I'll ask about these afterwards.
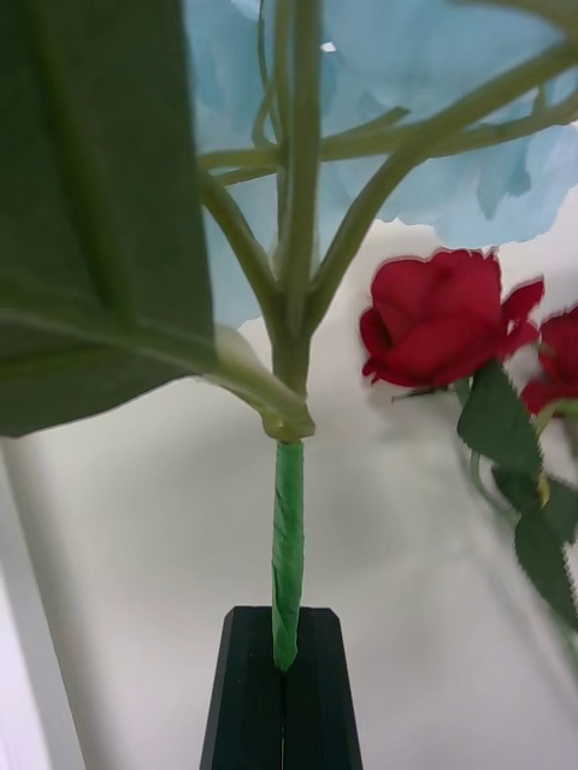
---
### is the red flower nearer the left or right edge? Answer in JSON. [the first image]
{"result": "right"}

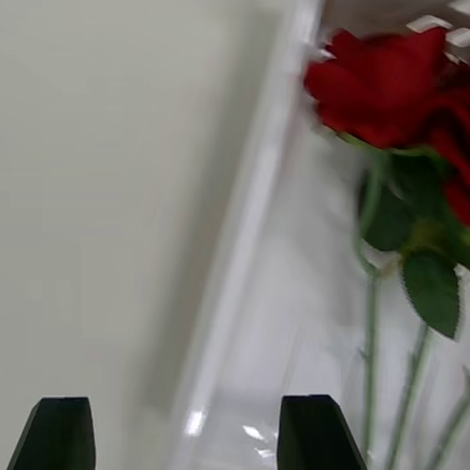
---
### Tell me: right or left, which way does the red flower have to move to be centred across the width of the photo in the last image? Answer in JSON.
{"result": "left"}

